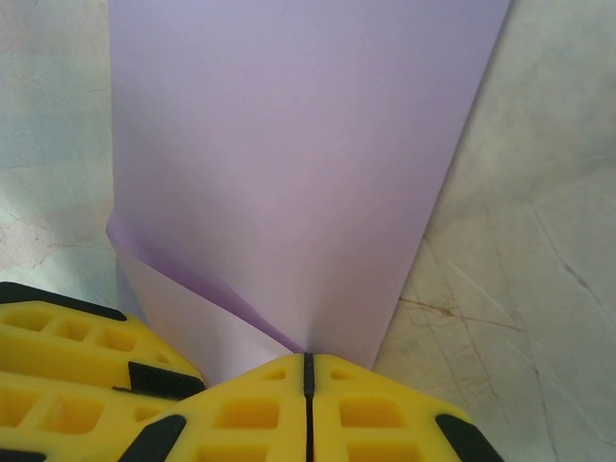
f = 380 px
Question: Is the sheet located at (298, 144) less than 54 millimeters from the camera?
A. Yes
B. No
Answer: B

Question: Farther one, the spot at pixel (137, 66) or the spot at pixel (488, 153)?
A. the spot at pixel (137, 66)
B. the spot at pixel (488, 153)
Answer: A

Question: Estimate the camera's range to the spot at pixel (37, 422).
A. 38 millimeters
B. 75 millimeters
Answer: B

Question: Now find how far the table located at (520, 289) is from the sheet located at (298, 144).
A. 27 millimeters
B. 52 millimeters
Answer: B

Question: how far is it the spot at pixel (121, 411) to the spot at pixel (200, 23)
A. 252 millimeters
B. 91 millimeters
C. 128 millimeters
D. 179 millimeters
Answer: B

